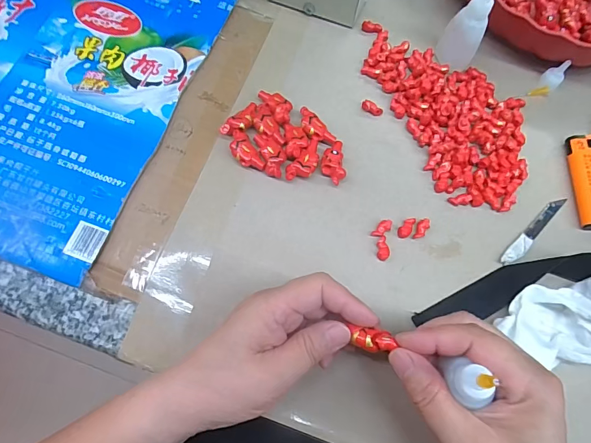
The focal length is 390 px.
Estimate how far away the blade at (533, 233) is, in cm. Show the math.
Edges: (564, 198), (503, 265)
True span ≈ 7.0 cm
Span in pixels = √((564 − 503)² + (265 − 198)²) = 91 px
Depth = focal length × true span ÷ span in pixels = 390 × 7.0 ÷ 91 = 30.0 cm
